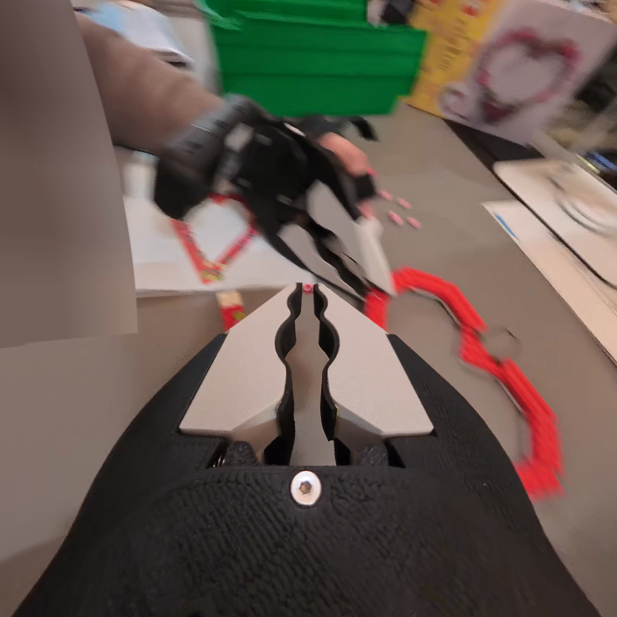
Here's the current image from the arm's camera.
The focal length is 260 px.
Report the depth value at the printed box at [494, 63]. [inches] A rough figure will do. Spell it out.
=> fourteen inches
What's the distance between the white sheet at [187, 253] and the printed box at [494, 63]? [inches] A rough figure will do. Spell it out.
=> twenty inches
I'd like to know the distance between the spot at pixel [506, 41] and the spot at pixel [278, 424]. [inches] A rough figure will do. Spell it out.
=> twenty-two inches
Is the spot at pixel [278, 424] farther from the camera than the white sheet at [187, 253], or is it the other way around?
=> the white sheet at [187, 253]
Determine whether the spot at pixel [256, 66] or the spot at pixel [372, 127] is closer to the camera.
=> the spot at pixel [256, 66]
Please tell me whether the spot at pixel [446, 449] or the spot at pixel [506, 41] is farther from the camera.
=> the spot at pixel [506, 41]
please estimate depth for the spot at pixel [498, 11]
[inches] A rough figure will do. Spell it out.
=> thirteen inches
